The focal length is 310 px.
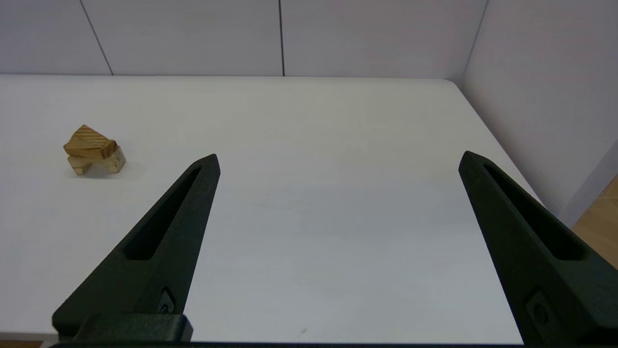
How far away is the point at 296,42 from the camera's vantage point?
64.1 centimetres

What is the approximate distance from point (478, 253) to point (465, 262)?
0.02 m

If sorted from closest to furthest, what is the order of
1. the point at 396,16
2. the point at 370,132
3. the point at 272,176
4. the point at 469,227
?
the point at 469,227 → the point at 272,176 → the point at 370,132 → the point at 396,16

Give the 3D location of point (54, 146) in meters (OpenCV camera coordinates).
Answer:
(-0.404, -0.046, 0.490)

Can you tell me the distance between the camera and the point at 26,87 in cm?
65.4

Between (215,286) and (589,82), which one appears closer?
(215,286)

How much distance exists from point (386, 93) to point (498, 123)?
20.8 centimetres

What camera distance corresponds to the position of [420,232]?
1.161 ft

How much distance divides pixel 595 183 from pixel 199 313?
0.46 m

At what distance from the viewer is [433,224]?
36.2 cm

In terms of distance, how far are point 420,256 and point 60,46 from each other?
818 millimetres

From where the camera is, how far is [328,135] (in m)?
0.51

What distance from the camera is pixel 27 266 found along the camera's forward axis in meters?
0.32

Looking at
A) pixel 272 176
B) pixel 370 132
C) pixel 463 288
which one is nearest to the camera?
pixel 463 288

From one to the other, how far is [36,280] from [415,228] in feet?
1.32

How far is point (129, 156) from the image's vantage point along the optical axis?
0.47 m

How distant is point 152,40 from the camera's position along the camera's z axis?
2.128ft

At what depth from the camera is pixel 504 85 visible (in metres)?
0.53

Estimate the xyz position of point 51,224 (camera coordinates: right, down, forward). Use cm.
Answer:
(-30.6, 5.8, 36.7)

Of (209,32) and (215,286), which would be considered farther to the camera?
(209,32)

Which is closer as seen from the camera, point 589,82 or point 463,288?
point 463,288

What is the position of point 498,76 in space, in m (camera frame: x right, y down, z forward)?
(0.337, -0.177, 0.553)

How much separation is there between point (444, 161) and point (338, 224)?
0.20 m
